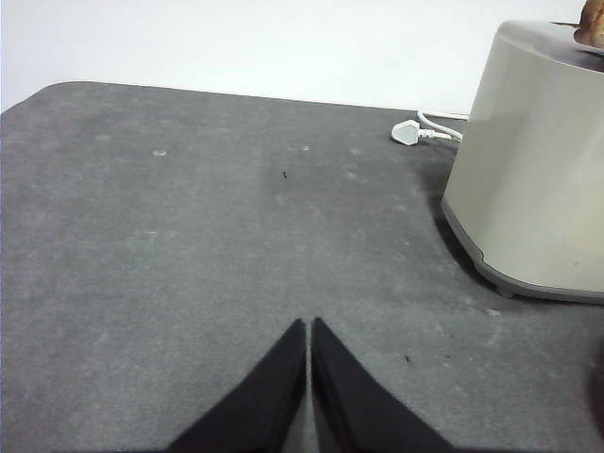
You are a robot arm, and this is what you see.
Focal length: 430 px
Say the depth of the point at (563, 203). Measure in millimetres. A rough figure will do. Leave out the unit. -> 281
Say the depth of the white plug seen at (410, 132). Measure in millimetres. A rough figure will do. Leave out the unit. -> 596
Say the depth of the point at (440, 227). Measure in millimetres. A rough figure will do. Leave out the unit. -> 419
